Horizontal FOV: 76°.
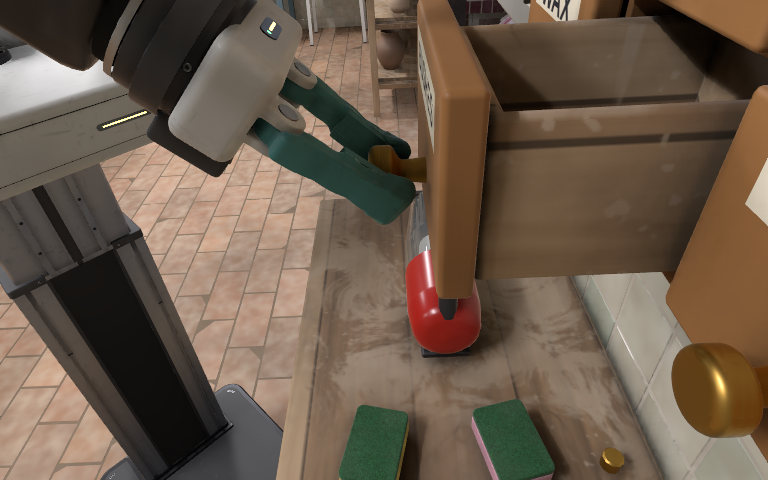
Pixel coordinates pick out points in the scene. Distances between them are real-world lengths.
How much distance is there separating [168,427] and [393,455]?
0.803 meters

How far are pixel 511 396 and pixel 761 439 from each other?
52.2 centimetres

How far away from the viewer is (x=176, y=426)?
1.167 m

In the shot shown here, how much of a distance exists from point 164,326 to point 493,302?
2.225ft

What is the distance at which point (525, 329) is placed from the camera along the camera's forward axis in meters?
0.740

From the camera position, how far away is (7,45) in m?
0.650

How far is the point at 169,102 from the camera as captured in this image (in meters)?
0.192

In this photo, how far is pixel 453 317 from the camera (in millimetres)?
643

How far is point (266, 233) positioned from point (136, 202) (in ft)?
2.716

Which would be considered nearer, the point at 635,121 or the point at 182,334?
the point at 635,121

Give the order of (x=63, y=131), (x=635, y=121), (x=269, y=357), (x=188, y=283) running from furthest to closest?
(x=188, y=283) → (x=269, y=357) → (x=63, y=131) → (x=635, y=121)

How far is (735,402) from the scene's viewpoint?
0.129 metres

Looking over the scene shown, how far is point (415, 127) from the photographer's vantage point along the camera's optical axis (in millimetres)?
3182

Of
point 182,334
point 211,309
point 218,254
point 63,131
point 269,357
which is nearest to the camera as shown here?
point 63,131

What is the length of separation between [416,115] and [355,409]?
113.80 inches

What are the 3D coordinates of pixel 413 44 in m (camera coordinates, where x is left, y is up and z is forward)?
(-0.223, 1.478, 3.721)

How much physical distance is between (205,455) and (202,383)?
21.8 cm

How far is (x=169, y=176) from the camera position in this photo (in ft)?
9.333

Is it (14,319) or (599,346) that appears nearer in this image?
(599,346)

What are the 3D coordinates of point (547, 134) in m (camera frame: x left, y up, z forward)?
(-0.057, 0.037, 0.172)

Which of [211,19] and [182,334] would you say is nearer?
[211,19]

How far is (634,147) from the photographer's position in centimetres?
17.6

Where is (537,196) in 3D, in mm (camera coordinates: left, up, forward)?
(-59, 17, 188)
